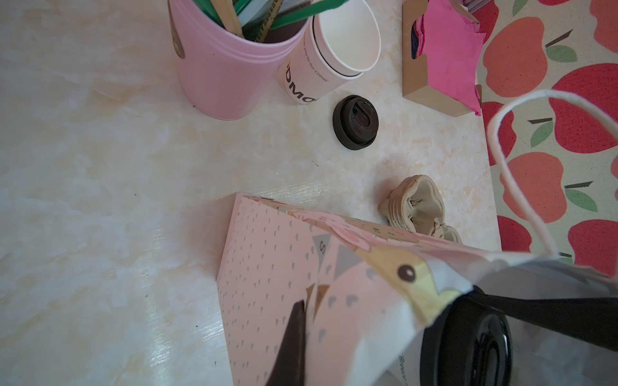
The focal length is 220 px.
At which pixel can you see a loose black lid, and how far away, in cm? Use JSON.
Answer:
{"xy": [356, 122], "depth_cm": 36.8}

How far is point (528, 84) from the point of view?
0.587 m

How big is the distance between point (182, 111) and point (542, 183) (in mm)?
871

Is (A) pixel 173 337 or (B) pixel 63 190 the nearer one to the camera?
(B) pixel 63 190

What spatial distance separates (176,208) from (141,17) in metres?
0.218

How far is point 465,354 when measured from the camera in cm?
12.3

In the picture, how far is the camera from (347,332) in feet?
0.214

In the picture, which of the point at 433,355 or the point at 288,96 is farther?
the point at 288,96

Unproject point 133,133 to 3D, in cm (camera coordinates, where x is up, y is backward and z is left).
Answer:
(6.0, -24.8, 19.5)

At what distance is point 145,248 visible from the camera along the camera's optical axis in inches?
9.73

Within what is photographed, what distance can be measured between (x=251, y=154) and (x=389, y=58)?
363mm

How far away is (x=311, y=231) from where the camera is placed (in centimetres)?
11.2

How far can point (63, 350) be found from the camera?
21.2 cm

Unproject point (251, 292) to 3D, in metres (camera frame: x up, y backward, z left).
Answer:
(-0.075, -0.166, 0.040)

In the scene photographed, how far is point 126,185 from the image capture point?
242 mm

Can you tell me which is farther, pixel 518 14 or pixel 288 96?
pixel 518 14

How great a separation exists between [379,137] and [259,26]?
299 millimetres

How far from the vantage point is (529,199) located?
2.034 feet
